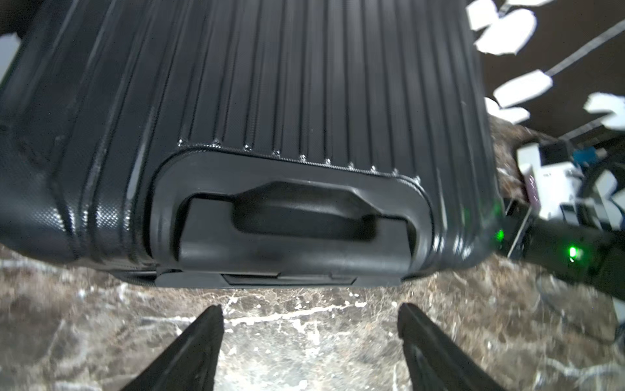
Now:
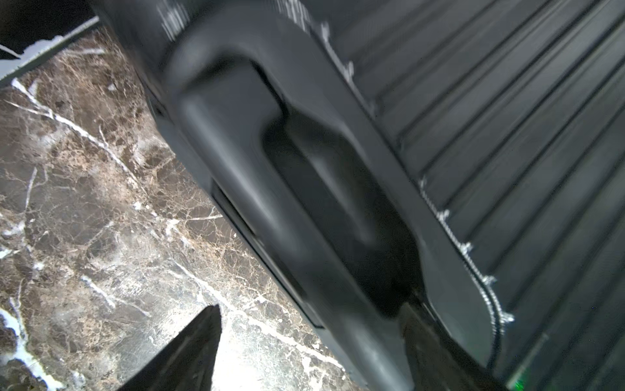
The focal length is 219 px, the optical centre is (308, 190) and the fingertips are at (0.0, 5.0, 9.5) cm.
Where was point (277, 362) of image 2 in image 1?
[273, 340]
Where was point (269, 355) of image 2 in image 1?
[263, 339]
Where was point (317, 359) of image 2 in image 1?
[305, 316]
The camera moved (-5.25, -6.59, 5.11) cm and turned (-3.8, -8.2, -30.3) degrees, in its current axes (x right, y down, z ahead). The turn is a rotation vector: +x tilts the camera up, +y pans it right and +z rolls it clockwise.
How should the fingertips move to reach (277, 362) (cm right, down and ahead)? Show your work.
In image 1: (273, 340)
Lens distortion: small
Without the rotation = (273, 340) rotated by (3.8, 8.2, 30.3) degrees = (242, 288)
Parallax in y = 288 - 362 = -74 px
Pixels from centre = 288 - 190 = 98 px
Depth = (focal length · move down - pixels from centre · move ahead) / parallax = (219 · (-6.59) - 98 · 5.11) / (-74) = (-1443.21 - 500.78) / (-74) = -1943.99 / (-74) = 26.3 cm
Right of the camera ≈ -3.6 cm
Down from the camera ≈ 19.4 cm
Offset = (right, down, depth) - fingertips = (-3.6, 19.4, 26.3) - (0.0, 5.0, 9.5) = (-3.6, 14.4, 16.8) cm
Between the fingers? no
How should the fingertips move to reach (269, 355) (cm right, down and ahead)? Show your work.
In image 1: (263, 339)
Lens distortion: small
Without the rotation = (263, 339) rotated by (3.8, 8.2, 30.3) degrees = (235, 282)
Parallax in y = 282 - 355 = -73 px
Pixels from centre = 282 - 190 = 92 px
Depth = (focal length · move down - pixels from centre · move ahead) / parallax = (219 · (-6.59) - 92 · 5.11) / (-73) = (-1443.21 - 470.12) / (-73) = -1913.33 / (-73) = 26.2 cm
Right of the camera ≈ -4.7 cm
Down from the camera ≈ 18.5 cm
Offset = (right, down, depth) - fingertips = (-4.7, 18.5, 26.2) - (0.0, 5.0, 9.5) = (-4.7, 13.5, 16.7) cm
Between the fingers? no
